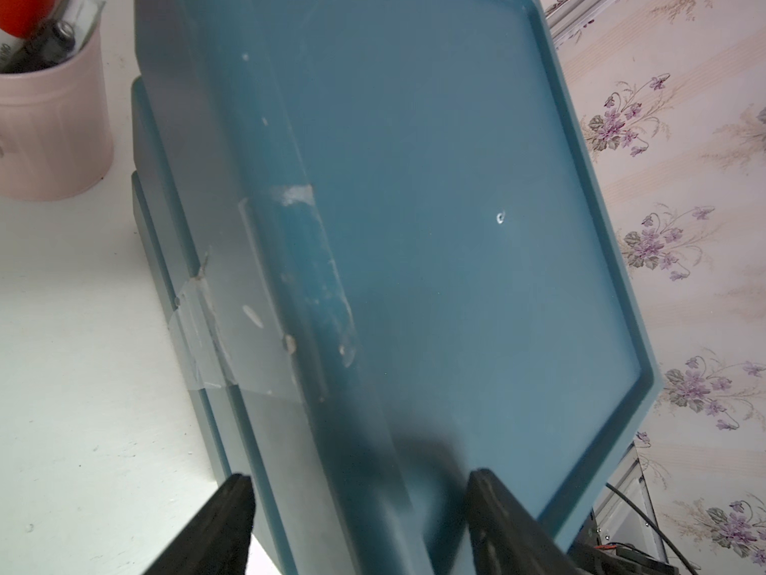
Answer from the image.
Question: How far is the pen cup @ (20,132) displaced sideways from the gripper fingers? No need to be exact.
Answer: 7 inches left to line up with the pen cup @ (20,132).

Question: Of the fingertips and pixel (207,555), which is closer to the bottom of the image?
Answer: Pixel (207,555) is nearer the bottom of the image than the fingertips.

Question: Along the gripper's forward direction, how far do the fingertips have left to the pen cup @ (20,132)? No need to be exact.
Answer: Around 5 inches forward.

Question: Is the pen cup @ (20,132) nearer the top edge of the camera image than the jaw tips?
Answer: Yes.

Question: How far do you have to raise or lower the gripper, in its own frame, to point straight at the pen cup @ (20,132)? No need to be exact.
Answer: You need 3 inches up.

